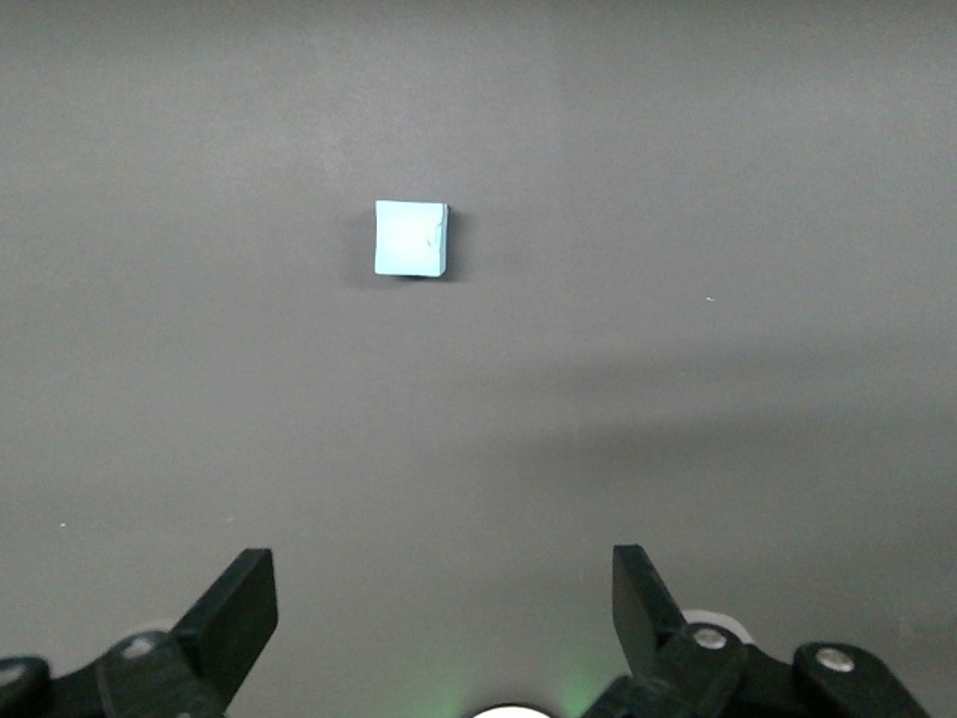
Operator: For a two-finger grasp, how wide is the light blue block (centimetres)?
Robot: 6.1
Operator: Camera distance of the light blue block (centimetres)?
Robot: 51.3
